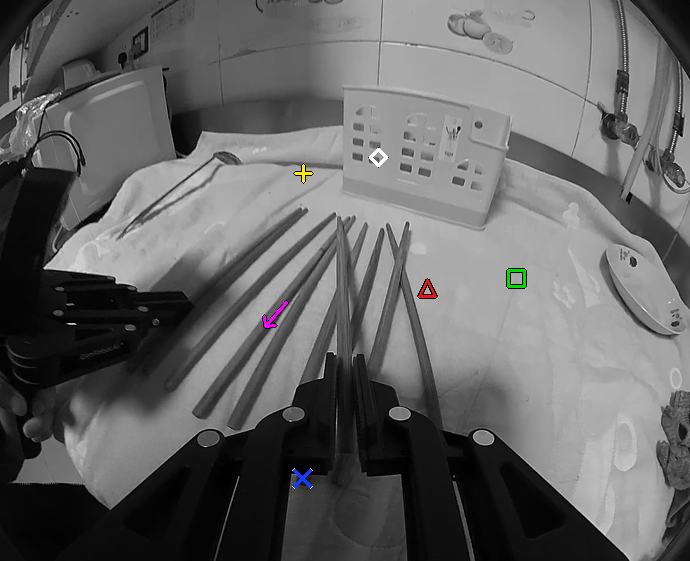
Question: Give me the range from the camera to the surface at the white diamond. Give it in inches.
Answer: 11.6 inches.

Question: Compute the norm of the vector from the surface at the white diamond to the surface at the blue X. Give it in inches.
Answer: 12.2 inches.

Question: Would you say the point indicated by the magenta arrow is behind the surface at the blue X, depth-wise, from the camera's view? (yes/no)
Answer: Yes.

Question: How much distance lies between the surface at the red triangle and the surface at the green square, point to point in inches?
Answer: 4.2 inches.

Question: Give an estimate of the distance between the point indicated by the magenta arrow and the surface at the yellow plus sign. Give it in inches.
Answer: 11.3 inches.

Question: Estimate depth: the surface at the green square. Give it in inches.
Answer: 9.3 inches.

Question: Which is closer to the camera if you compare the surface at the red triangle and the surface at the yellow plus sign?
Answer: The surface at the red triangle.

